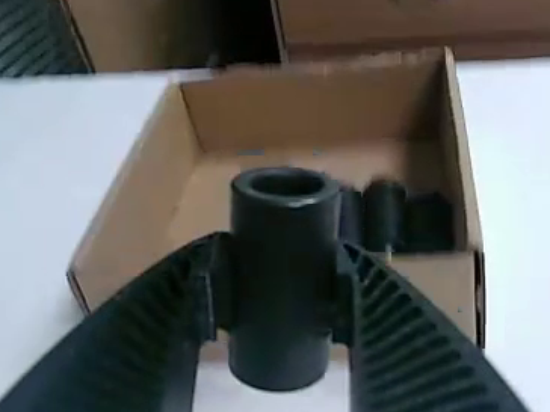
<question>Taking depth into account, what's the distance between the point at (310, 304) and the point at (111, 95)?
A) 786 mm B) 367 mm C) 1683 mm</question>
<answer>B) 367 mm</answer>
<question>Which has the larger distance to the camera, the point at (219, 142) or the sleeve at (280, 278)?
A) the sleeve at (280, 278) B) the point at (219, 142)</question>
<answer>B) the point at (219, 142)</answer>
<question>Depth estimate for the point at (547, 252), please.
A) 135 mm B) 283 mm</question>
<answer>B) 283 mm</answer>
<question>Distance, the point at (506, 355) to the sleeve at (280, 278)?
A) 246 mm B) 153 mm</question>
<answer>B) 153 mm</answer>
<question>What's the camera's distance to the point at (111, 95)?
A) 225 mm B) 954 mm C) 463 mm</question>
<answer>C) 463 mm</answer>
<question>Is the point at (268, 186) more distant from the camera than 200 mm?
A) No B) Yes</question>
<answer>A) No</answer>
